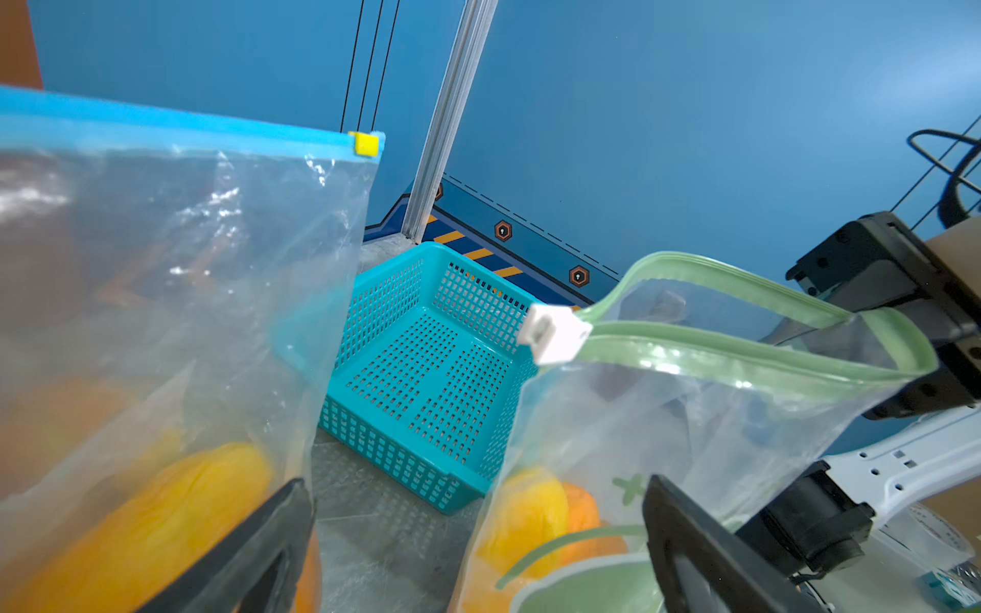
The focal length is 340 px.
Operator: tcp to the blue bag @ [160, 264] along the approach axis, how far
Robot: 3.5 cm
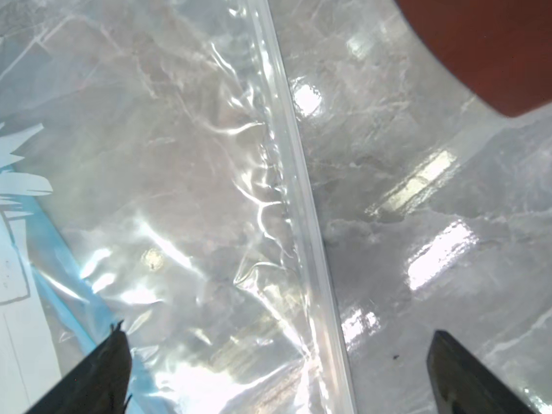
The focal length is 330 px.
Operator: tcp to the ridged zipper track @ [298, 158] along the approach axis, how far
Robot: 7.4 cm
